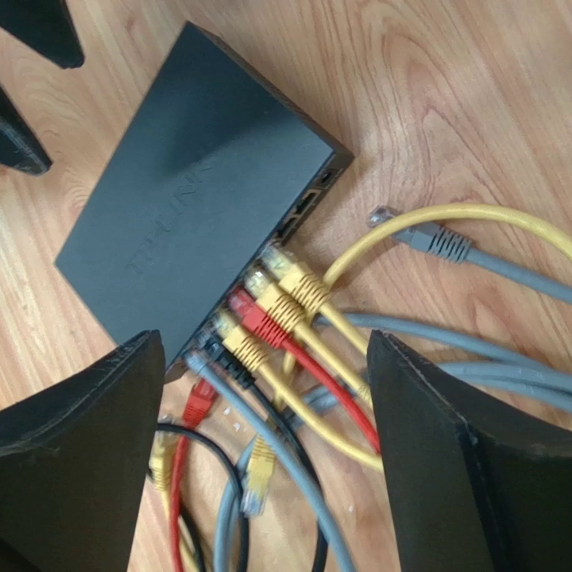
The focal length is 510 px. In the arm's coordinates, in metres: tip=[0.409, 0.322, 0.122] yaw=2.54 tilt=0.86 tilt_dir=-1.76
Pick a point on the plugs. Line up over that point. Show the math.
Plugs: pixel (289, 286)
Where the gripper would land: (361, 297)
Error right in the image ≈ -0.028 m
Error up in the image ≈ 0.006 m
Image right, in the arm's axes = (cos(yaw), sin(yaw)) = (cos(2.54), sin(2.54)) = (-0.824, 0.566)
Image up, in the arm's axes = (-sin(yaw), cos(yaw)) = (-0.566, -0.824)
Move = error right × image right + error up × image up = -0.028 × (-0.824, 0.566) + 0.006 × (-0.566, -0.824) = (0.020, -0.021) m
Goal = tip + move = (0.409, 0.322) + (0.020, -0.021) = (0.429, 0.301) m
Distance to move = √(0.020² + (-0.021)²) = 0.029 m
Lined up before the move (within 0.02 m)? 0.029 ≥ 0.02, so no
